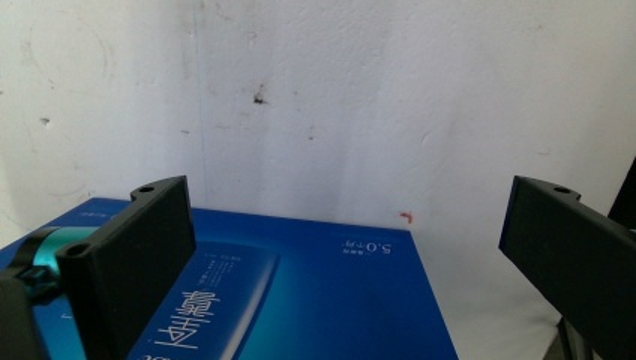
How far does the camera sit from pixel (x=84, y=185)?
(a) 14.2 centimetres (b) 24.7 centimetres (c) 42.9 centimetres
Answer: b
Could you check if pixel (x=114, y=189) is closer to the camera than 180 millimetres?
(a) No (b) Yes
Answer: a
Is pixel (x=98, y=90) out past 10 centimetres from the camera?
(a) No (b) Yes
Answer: b
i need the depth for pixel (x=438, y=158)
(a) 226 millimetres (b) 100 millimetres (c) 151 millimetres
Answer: a
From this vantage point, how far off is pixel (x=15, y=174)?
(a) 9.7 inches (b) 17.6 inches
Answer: a
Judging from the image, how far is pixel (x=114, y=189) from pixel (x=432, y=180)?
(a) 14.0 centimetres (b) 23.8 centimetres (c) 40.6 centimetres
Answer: b
